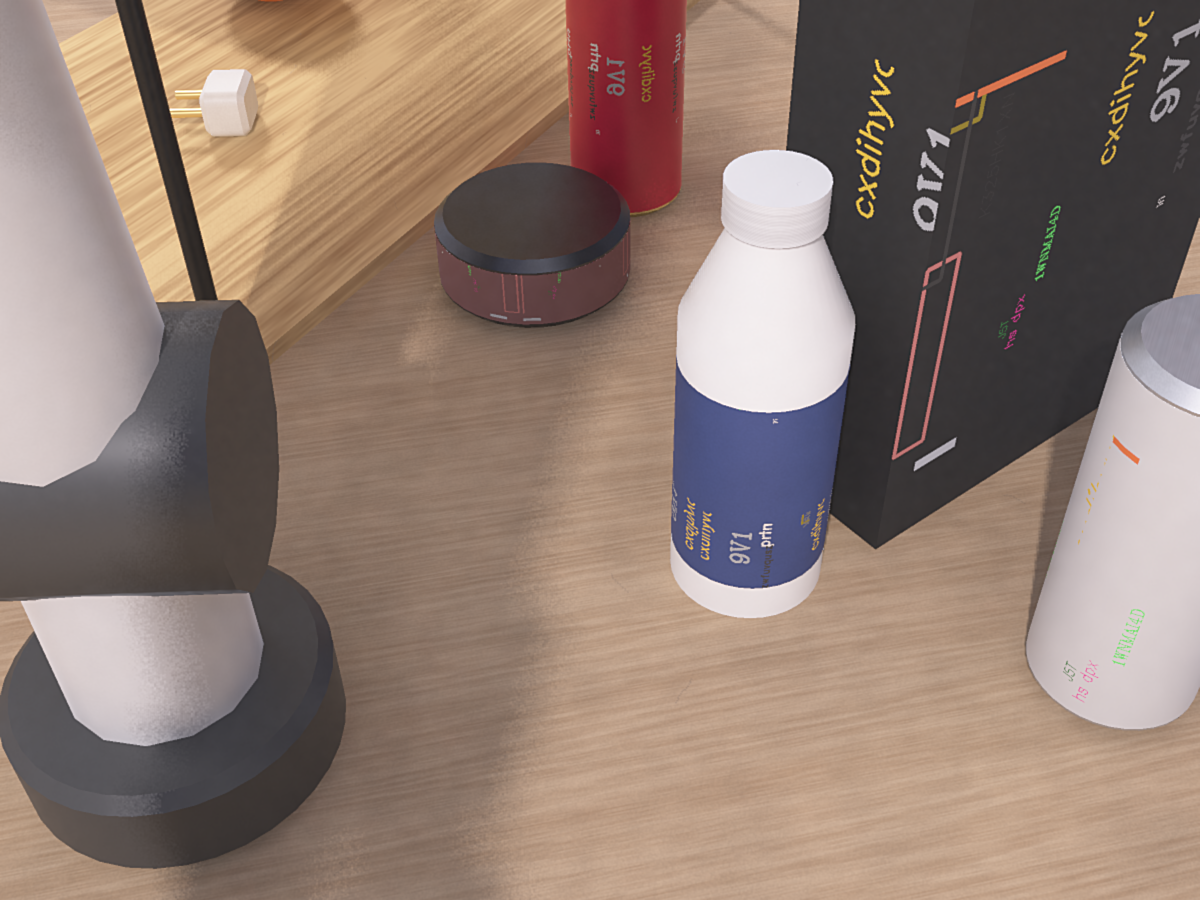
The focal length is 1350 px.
Is the distance from the camera to the bottle near <760, 393> greater than the distance to the charger near <223, 103>?
no
Compare the depth of the can near <533, 244> and the surface at <284, 579>; which is closer to the camera?
the surface at <284, 579>
Distance of the surface at <708, 289> from the lens?
15.3 in
From this vantage point, how far off is the surface at <562, 192>?
23.3 in
The surface at <212, 591> is it farther from camera than the surface at <347, 257>?
no
camera to the surface at <581, 629> distance pls
17.9 in
Is the surface at <620, 285> nearer than 39 in to the camera or not?
yes
